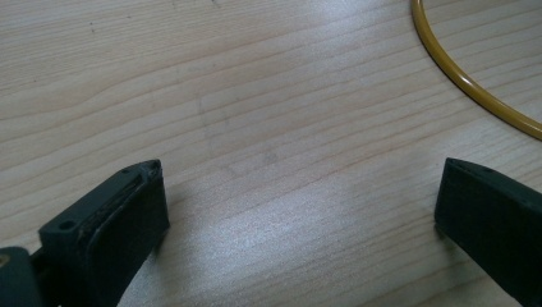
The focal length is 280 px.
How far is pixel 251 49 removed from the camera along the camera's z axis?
15.1cm

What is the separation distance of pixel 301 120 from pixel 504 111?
0.309 feet

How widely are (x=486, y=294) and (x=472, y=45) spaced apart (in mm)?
127

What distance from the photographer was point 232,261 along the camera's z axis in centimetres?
10.6

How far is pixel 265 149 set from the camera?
0.412 feet

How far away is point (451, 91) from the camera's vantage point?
0.137 m

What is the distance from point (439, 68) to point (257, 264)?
13.2 cm

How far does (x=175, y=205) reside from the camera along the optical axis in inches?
4.56

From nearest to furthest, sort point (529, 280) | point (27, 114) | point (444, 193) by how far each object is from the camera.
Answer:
1. point (529, 280)
2. point (444, 193)
3. point (27, 114)

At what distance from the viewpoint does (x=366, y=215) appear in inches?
4.45

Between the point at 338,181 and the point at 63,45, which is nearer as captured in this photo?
the point at 338,181

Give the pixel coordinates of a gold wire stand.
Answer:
(469, 82)

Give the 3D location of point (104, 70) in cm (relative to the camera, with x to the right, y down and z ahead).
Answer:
(-8.8, -4.4, 14.6)

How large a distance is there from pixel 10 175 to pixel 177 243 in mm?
83

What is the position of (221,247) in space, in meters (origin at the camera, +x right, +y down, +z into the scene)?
(-0.019, 0.037, 0.109)

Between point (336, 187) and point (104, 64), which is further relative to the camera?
point (104, 64)

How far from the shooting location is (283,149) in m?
0.126

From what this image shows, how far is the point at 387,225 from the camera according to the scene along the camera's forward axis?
11.1 cm
